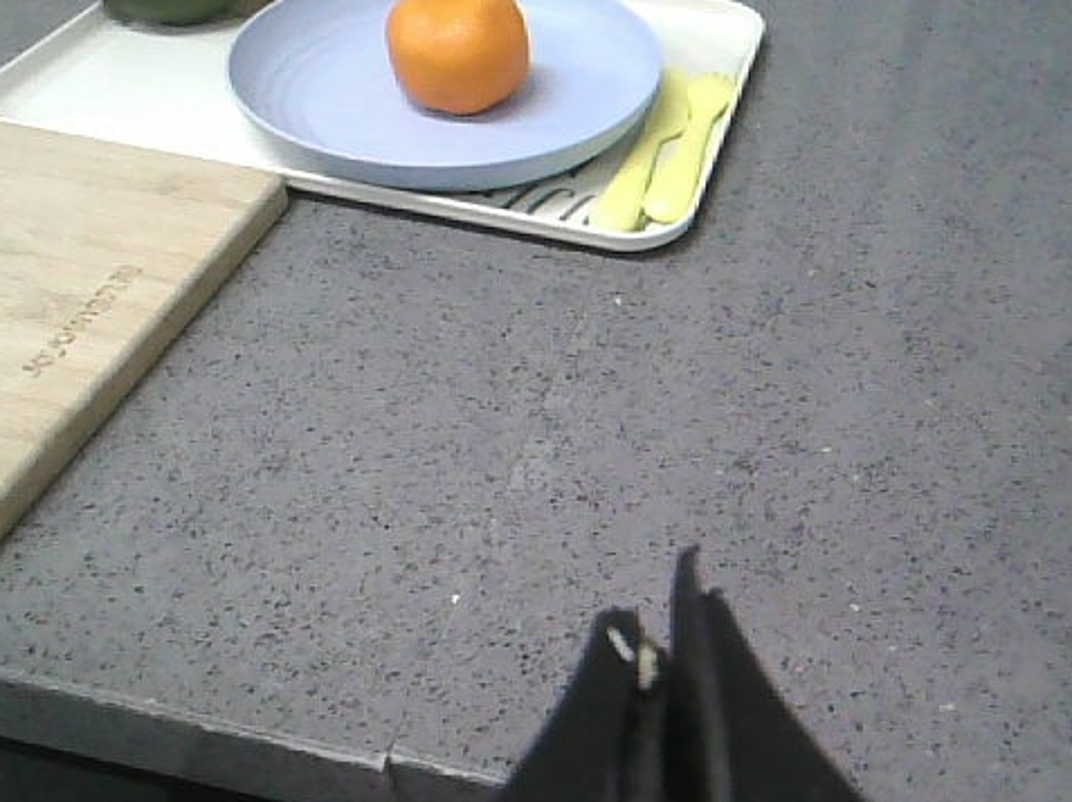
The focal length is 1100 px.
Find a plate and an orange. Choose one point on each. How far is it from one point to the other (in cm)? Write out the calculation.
Plate: at (309, 70), depth ~ 61.2 cm
Orange: at (459, 48), depth ~ 54.7 cm
Offset across the image ~ 9.4 cm
Depth offset = 61.2 - 54.7 = 6.5 cm
Straight-line distance = sqrt(offset across the image**2 + depth offset**2) = sqrt(9.4**2 + 6.5**2) = 11.4 cm
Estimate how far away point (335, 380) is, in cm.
44.5
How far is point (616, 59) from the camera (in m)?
0.620
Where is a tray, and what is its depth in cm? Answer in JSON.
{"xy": [104, 77], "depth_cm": 60.6}
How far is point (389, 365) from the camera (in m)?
0.453
